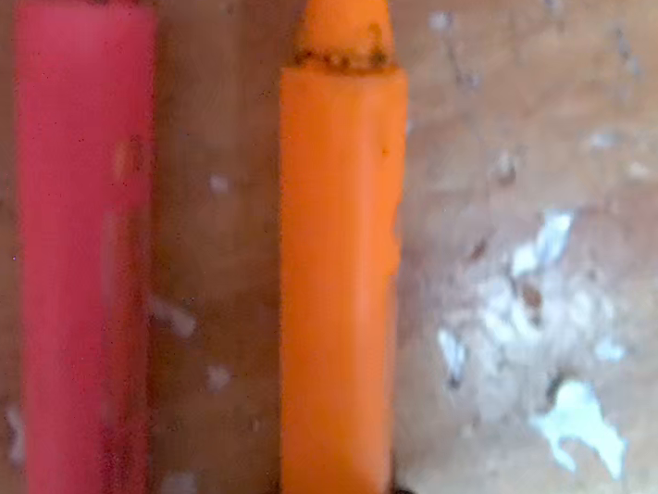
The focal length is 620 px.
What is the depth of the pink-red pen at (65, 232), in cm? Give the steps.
Real span ≈ 1.5 cm
Endpoints: (19, 232), (151, 232)
Apparent span = 151 - 19 = 132 px
Distance = focal length × real span / apparent span = 620 × 1.5 / 132 = 7.0 cm
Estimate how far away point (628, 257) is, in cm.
9.1
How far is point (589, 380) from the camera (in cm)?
9.6
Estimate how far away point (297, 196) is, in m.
0.07
